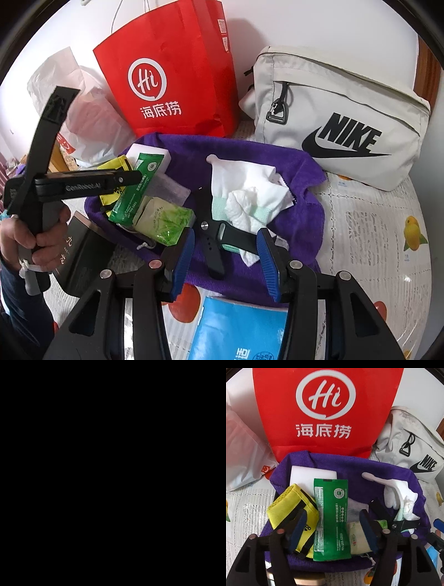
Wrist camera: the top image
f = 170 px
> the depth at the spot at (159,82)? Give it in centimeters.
Roughly 22.2 cm.
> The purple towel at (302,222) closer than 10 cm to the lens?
No.
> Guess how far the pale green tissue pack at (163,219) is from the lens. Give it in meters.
That's 0.200 m.
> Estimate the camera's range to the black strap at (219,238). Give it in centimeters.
I'd say 19.0 cm.
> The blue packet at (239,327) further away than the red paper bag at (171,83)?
No.
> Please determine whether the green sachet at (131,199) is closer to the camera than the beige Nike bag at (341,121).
No.
